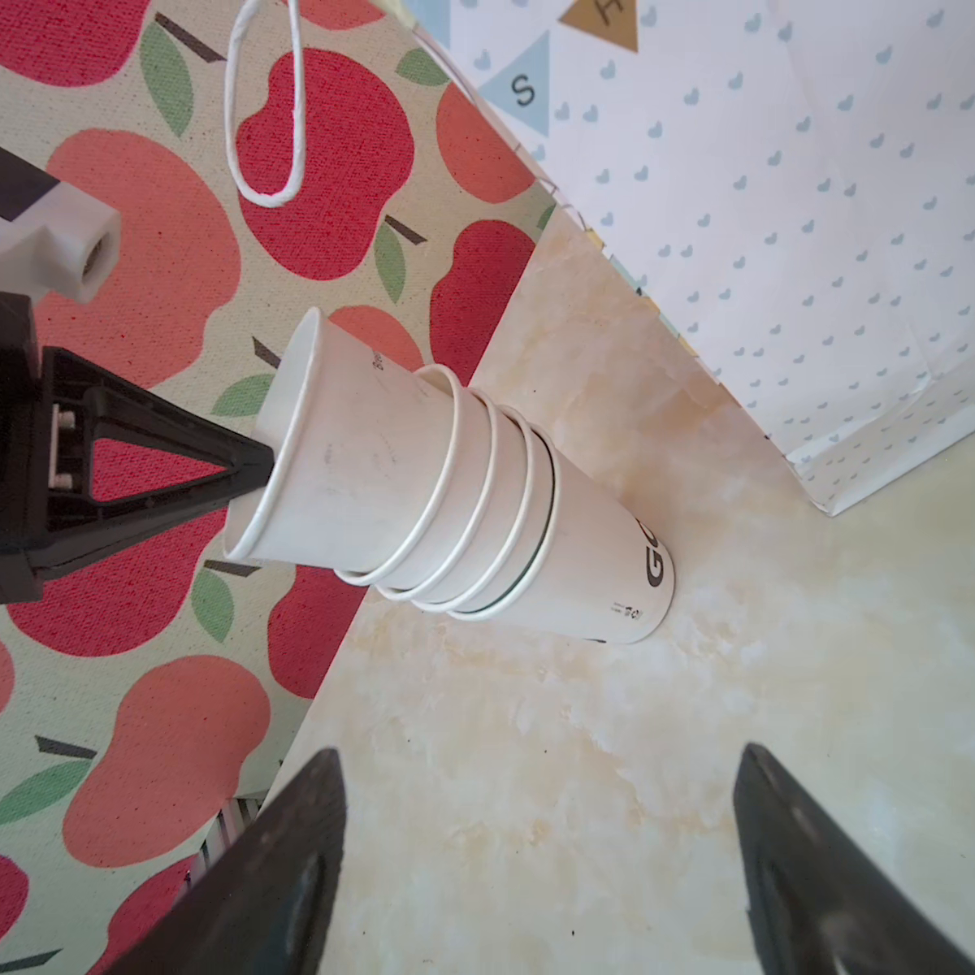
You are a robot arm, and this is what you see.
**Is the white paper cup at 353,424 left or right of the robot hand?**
left

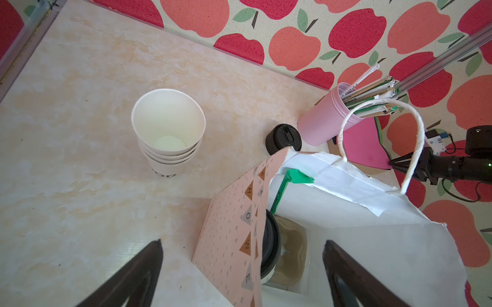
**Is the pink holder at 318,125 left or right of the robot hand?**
right

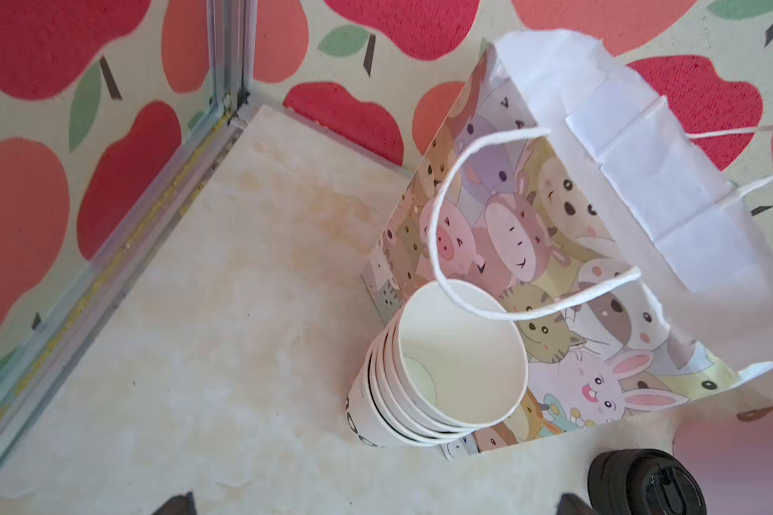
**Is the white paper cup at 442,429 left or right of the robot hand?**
right

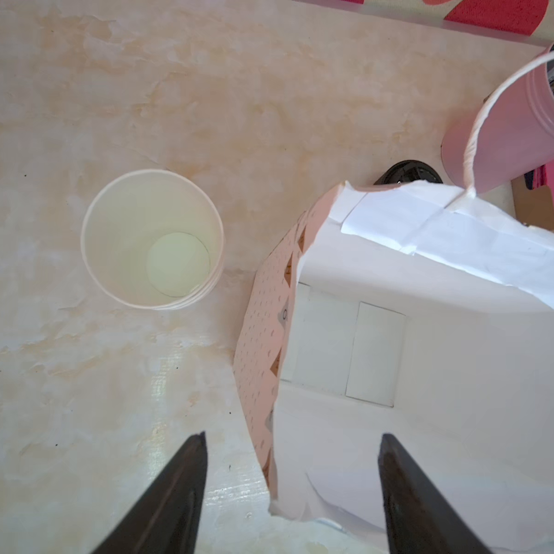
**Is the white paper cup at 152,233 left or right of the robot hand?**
left

